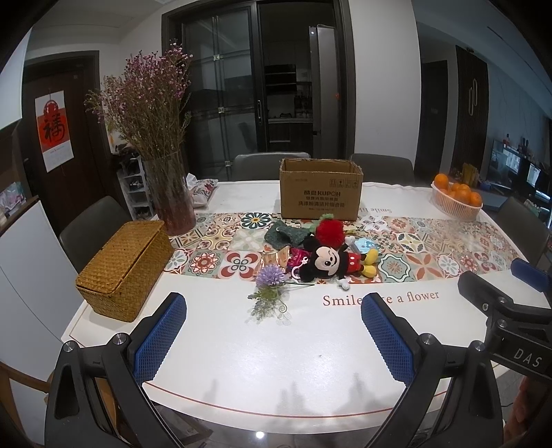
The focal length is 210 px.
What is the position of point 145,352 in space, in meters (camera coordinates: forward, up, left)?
(0.065, -0.048, 0.052)

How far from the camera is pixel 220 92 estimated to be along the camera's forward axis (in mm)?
1480

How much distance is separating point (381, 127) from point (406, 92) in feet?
1.354

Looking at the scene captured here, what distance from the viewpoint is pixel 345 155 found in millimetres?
1590

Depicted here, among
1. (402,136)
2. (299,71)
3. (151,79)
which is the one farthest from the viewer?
(299,71)

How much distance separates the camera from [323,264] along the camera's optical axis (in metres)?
0.419

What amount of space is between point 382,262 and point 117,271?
1.955 ft

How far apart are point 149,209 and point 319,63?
6.844ft

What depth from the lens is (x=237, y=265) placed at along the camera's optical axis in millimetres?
490

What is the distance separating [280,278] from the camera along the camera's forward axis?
1.275ft

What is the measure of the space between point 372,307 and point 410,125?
74.42 inches

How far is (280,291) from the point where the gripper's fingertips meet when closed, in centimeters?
30.1

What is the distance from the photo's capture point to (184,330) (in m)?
0.346

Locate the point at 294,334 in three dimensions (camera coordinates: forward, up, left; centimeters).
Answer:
(33.8, -17.3, -3.6)

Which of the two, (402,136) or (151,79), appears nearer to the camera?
(151,79)

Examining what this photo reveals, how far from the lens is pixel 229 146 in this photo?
177.5cm

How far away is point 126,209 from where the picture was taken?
5.860 feet

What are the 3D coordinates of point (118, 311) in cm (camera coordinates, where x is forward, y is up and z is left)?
(33.0, -15.9, 31.9)

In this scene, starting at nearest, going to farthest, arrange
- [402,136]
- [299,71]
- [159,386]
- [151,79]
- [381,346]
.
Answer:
[381,346]
[159,386]
[151,79]
[402,136]
[299,71]

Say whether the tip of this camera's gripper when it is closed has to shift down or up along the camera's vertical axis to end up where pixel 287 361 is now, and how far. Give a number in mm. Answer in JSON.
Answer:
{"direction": "down", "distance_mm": 169}

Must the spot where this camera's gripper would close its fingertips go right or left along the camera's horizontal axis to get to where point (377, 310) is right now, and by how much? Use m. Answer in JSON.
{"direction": "right", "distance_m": 0.051}

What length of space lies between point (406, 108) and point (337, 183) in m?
1.439

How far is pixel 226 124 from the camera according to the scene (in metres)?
1.658

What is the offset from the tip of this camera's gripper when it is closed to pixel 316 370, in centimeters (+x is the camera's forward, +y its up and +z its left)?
(14.9, -17.9, -6.8)

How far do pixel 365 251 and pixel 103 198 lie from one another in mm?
1046

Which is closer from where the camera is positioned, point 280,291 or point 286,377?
point 286,377

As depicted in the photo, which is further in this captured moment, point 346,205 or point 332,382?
point 346,205
